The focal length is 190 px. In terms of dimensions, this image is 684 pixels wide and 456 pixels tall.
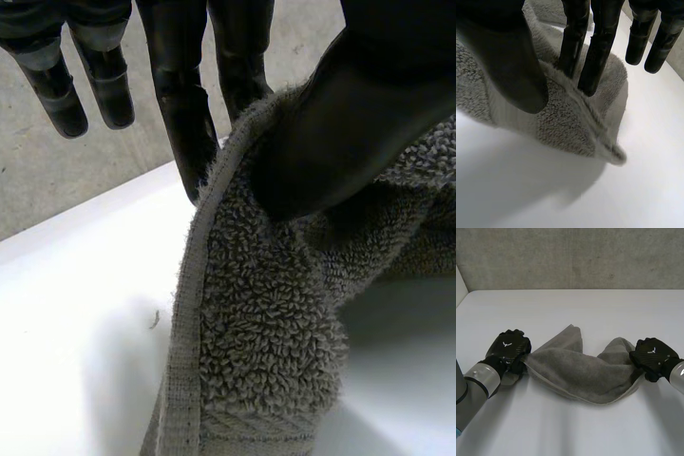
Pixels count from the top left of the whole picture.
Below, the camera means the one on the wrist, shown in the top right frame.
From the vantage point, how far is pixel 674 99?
1.520ft

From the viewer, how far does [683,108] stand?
45.9 centimetres

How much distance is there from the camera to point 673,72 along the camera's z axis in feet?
1.90

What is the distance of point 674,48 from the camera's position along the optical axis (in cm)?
59.0

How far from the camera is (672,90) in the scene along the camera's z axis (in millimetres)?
490

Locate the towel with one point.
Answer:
[567, 119]
